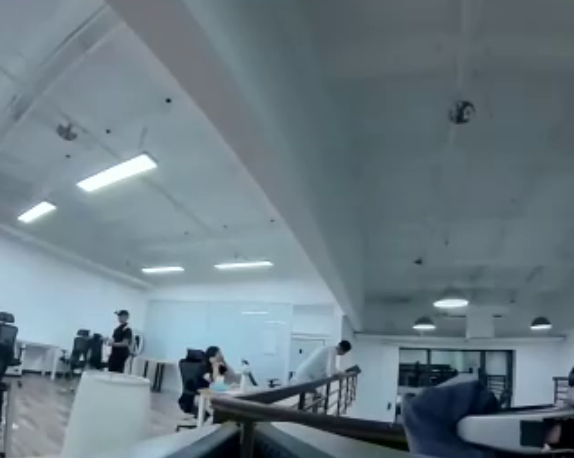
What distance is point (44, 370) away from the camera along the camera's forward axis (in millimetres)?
3450

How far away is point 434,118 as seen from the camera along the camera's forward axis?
262.6 cm

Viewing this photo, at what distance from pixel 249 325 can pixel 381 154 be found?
3.863 metres

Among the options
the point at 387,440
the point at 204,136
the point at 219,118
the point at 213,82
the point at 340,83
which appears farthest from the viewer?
the point at 204,136

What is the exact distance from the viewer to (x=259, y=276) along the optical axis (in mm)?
5638

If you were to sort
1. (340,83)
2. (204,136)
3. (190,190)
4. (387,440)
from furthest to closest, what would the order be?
(190,190) > (204,136) > (340,83) > (387,440)

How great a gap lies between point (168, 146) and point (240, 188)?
1228mm

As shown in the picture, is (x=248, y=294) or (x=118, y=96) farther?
(x=248, y=294)

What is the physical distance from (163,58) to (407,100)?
2.315m

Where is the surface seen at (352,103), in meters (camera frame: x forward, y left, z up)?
(2.606, -0.636, 1.199)

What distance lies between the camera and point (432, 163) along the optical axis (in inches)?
124.37

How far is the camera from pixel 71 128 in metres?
1.929

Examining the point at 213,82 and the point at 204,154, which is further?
the point at 204,154

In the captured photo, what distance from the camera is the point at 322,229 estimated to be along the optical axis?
2.153 metres

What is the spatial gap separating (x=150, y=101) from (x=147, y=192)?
1.809 meters

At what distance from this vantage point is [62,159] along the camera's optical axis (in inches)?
126.25

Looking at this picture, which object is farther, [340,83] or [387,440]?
[340,83]

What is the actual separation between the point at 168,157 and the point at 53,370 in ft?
15.064

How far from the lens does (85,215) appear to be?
4590 millimetres

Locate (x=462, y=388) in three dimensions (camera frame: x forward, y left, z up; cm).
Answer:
(19.4, -15.8, -12.8)

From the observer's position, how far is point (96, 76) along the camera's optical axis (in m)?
2.250

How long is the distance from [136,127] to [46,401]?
391.5cm

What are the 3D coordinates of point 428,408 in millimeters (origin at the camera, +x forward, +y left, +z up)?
(194, -129, -146)
